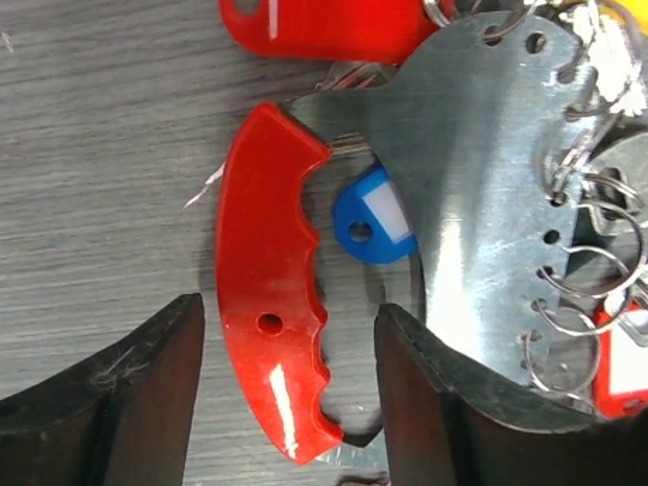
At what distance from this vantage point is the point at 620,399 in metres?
0.17

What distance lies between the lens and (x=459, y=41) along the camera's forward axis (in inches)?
4.46

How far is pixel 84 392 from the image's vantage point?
0.265 feet

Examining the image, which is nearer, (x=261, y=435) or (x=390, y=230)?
(x=390, y=230)

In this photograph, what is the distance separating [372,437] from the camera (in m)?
0.18

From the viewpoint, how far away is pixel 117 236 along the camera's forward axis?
146 millimetres

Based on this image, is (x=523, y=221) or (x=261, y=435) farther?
(x=261, y=435)

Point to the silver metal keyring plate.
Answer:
(479, 188)

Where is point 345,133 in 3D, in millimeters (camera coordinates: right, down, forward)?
(5, -25, 125)

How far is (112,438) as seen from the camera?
0.07 m

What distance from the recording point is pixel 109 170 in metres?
0.14

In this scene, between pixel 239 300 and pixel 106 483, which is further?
pixel 239 300

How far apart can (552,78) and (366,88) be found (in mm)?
39

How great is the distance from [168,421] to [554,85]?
0.10m

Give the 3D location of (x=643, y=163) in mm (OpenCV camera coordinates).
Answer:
(74, -19, 131)

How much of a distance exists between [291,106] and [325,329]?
2.58 inches

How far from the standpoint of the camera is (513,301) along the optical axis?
0.15m
